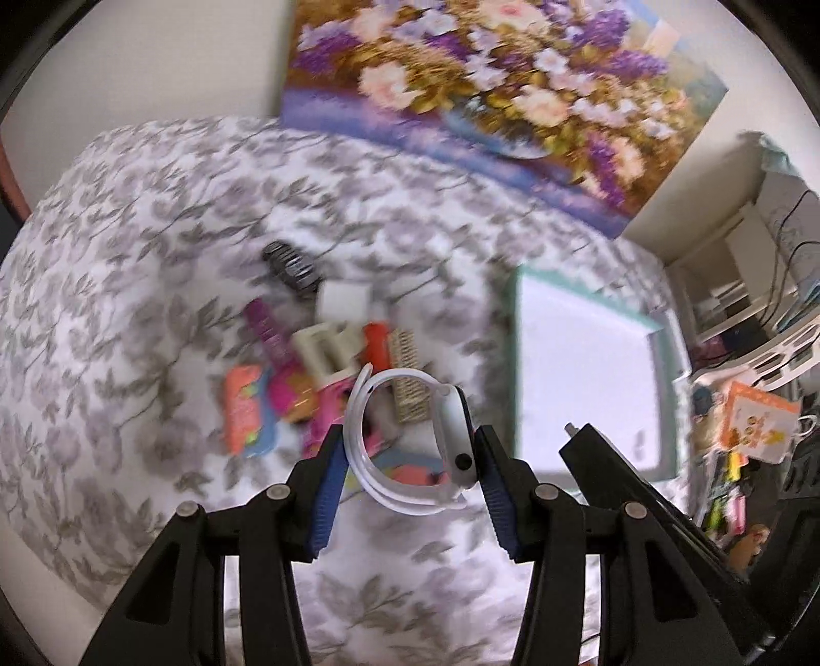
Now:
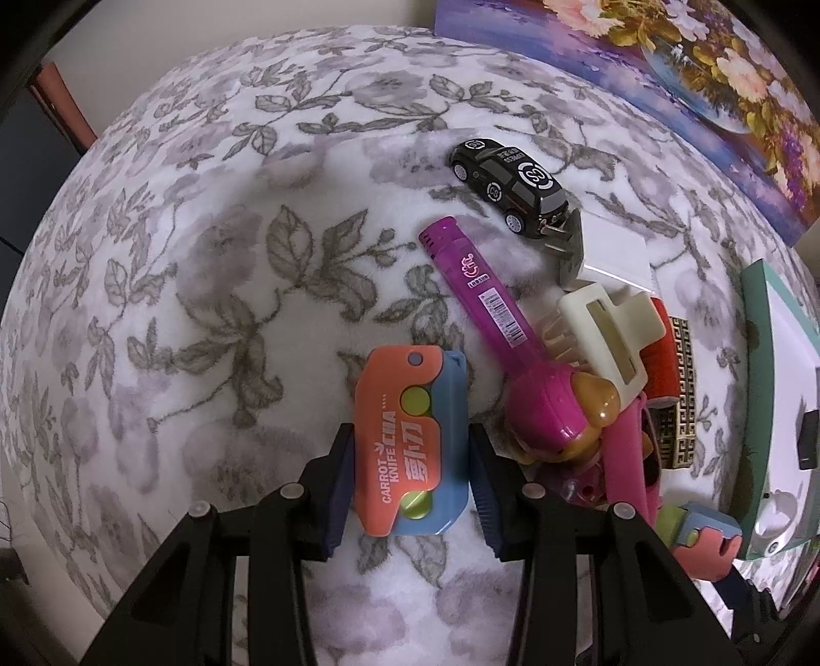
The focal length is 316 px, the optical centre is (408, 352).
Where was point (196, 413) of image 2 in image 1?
[141, 417]
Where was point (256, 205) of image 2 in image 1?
[160, 297]
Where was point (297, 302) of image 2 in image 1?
[187, 351]
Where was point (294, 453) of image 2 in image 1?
[191, 428]
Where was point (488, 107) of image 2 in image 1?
[297, 204]
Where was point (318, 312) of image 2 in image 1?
[196, 356]
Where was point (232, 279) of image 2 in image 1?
[153, 342]
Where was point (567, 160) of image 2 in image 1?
[337, 240]
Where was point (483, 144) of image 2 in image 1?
[277, 245]
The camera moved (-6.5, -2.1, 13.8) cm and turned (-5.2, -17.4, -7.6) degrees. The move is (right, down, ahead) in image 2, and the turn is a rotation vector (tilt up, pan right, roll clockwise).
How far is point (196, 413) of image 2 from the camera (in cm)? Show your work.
Match in image 1: (141, 417)
Lens distortion: too large to triangulate
Estimated depth ≈ 12.6 cm
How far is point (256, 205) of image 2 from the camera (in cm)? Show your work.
Match in image 1: (160, 297)
Lens distortion: too large to triangulate
Estimated depth ≈ 15.3 cm
